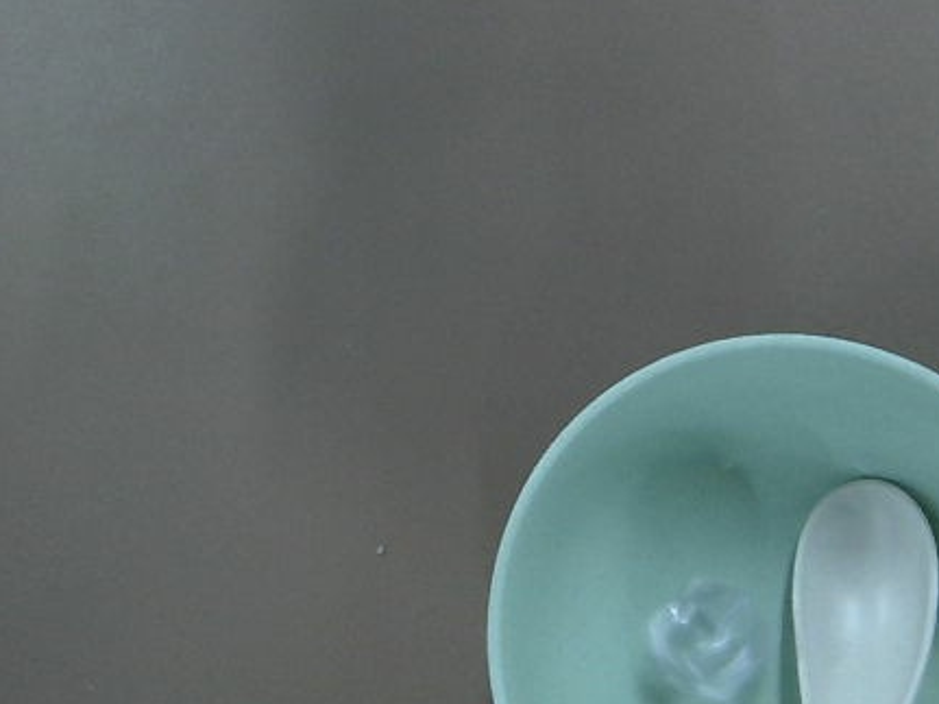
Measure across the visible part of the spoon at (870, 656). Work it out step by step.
Real size ≈ 3.2 cm
Opposite edges: (796, 656), (929, 656)
Apparent size = 929 − 796 = 133 px
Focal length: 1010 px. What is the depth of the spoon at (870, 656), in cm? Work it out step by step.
Depth = focal length × real size ÷ apparent size = 1010 × 3.2 ÷ 133 = 24.3 cm
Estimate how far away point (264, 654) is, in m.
0.32
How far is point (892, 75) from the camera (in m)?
0.29
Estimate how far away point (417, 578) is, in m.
0.30
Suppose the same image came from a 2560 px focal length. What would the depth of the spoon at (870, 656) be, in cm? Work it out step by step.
Depth = focal length × real size ÷ apparent size = 2560 × 3.2 ÷ 133 = 61.6 cm
